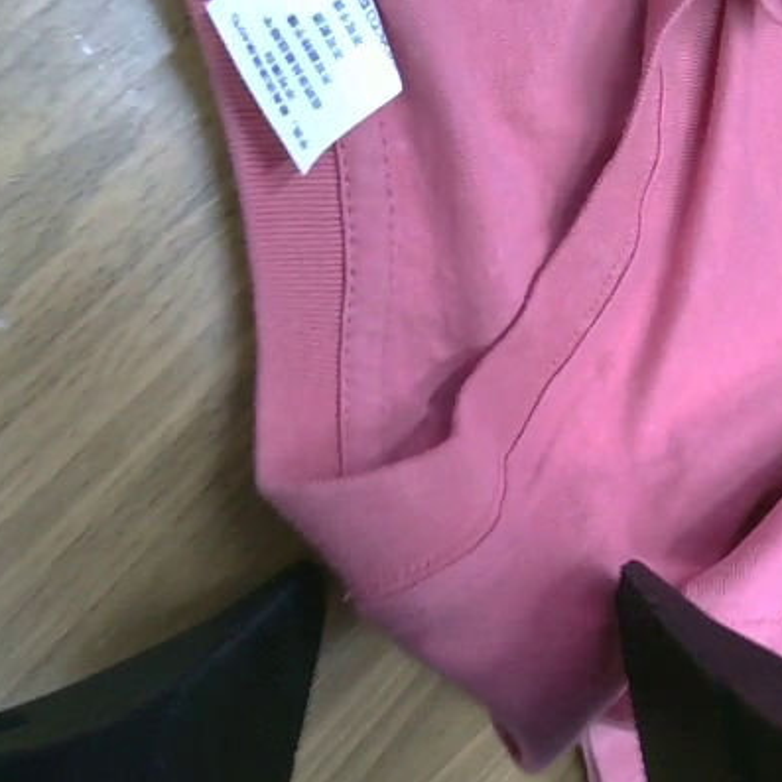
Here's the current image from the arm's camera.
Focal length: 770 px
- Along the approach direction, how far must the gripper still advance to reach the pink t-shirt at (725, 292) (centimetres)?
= 6.2
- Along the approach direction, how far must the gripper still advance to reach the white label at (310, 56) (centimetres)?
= 3.7
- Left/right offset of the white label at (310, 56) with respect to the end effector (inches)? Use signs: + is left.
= 0.8
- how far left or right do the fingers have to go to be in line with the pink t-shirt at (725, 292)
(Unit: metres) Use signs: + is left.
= -0.058
